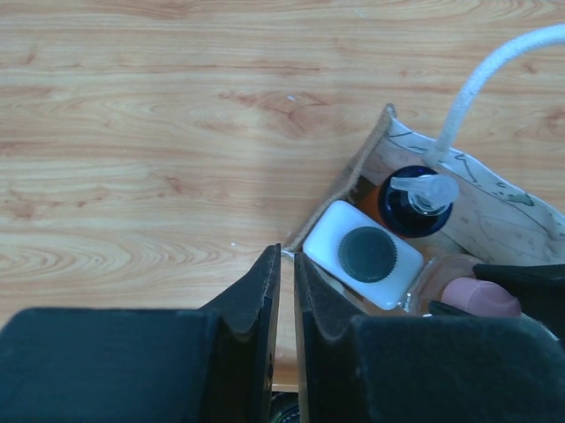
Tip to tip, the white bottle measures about 72 mm.
